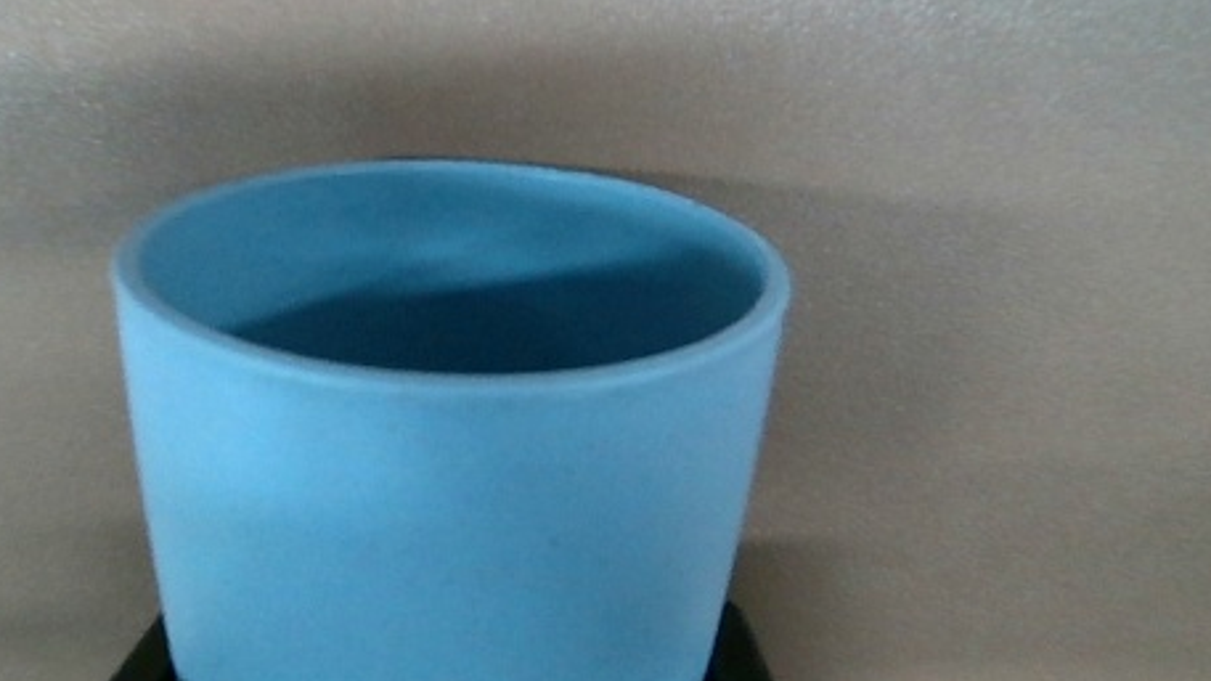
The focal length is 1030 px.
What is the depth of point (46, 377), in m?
0.172
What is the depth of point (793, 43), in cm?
14.5
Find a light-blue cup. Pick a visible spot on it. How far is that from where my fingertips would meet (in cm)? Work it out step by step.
Where the fingertips would meet: pixel (453, 647), depth: about 16.4 cm
Light-blue cup: pixel (451, 396), depth: about 9.8 cm
Ahead = object depth - fingertip depth = 9.8 - 16.4 = -6.6 cm
Right of the fingertips: about 0.4 cm
Down from the fingertips: about -4.8 cm
Total distance = sqrt(ahead^2 + right^2 + down^2) = sqrt((-6.6)^2 + 0.4^2 + (-4.8)^2) = 8.2 cm
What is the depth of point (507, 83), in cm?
15.1
